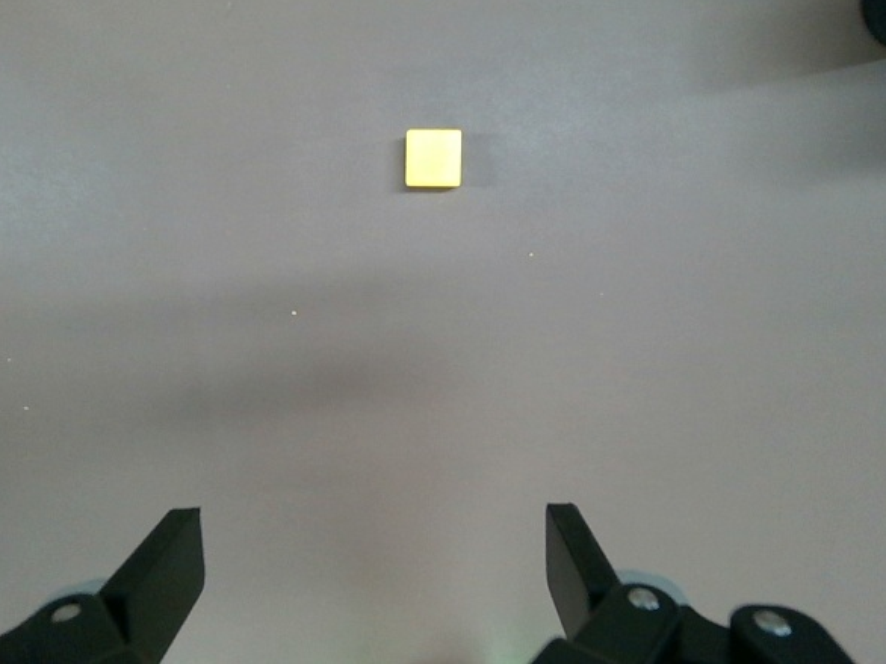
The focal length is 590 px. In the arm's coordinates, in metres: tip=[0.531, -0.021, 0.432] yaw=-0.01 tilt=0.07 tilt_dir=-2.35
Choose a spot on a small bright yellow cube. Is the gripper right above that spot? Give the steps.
Small bright yellow cube: pixel (431, 148)
Where the gripper would land: (420, 289)
Offset right in the image ≈ 0.014 m
Offset up in the image ≈ 0.134 m
Image right, in the arm's axes = (cos(yaw), sin(yaw)) = (cos(-0.01), sin(-0.01)) = (1.000, -0.010)
Image up, in the arm's axes = (-sin(yaw), cos(yaw)) = (0.010, 1.000)
Move = offset right × image right + offset up × image up = 0.014 × (1.000, -0.010) + 0.134 × (0.010, 1.000) = (0.015, 0.134) m
Target = tip + move = (0.531, -0.021) + (0.015, 0.134) = (0.546, 0.113) m
Distance to move = √(0.015² + 0.134²) = 0.135 m
Lined up (within 0.02 m)? 0.135 ≥ 0.02, so no
